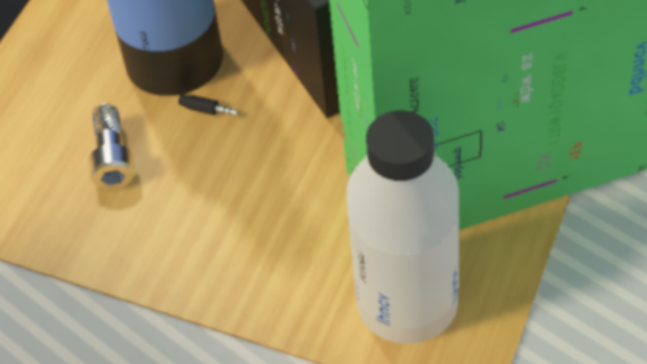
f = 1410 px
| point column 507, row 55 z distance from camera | 65.3 centimeters |
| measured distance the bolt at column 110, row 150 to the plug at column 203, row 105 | 6.6 centimeters |
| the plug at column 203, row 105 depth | 80.7 centimeters |
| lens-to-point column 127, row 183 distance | 78.1 centimeters |
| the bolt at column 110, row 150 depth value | 77.0 centimeters |
